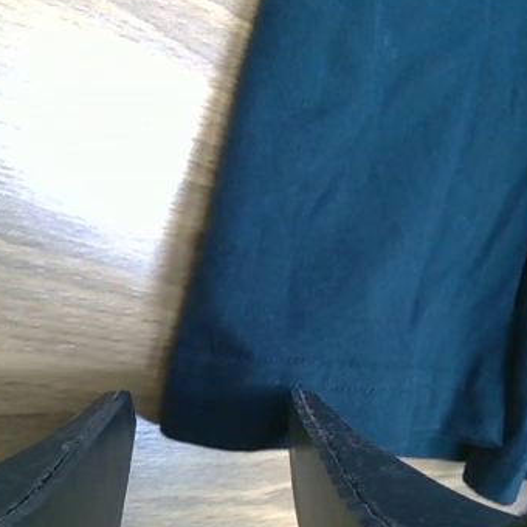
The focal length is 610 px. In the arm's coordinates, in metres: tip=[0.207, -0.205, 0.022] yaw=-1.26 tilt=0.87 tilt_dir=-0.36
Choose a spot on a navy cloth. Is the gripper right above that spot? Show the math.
Navy cloth: at (453, 146)
Going straight down, the gripper lands at: (186, 392)
Gap right in the picture ~ 0.101 m
Gap up in the picture ~ 0.064 m
Picture right, in the arm's axes = (cos(yaw), sin(yaw)) = (cos(-1.26), sin(-1.26)) = (0.306, -0.952)
Picture up, in the arm's axes = (-sin(yaw), cos(yaw)) = (0.952, 0.306)
Move = gap right * picture right + gap up * picture up = 0.101 * (0.306, -0.952) + 0.064 * (0.952, 0.306) = (0.092, -0.077) m
New position = tip + move = (0.207, -0.205) + (0.092, -0.077) = (0.299, -0.282) m
Length of the move = sqrt(0.092**2 + (-0.077)**2) = 0.120 m
Lined up (within 0.02 m)? 0.120 >= 0.02, so no
